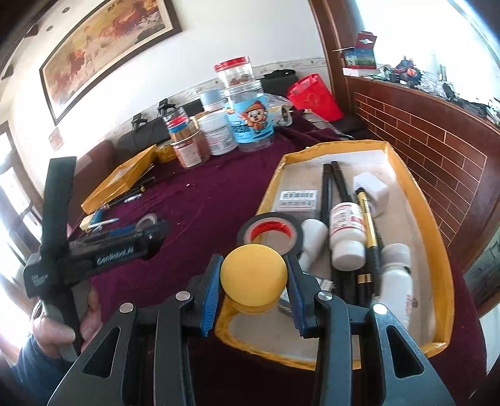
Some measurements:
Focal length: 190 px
The distance from the camera to the yellow cap at pixel [254, 275] is 4 in.
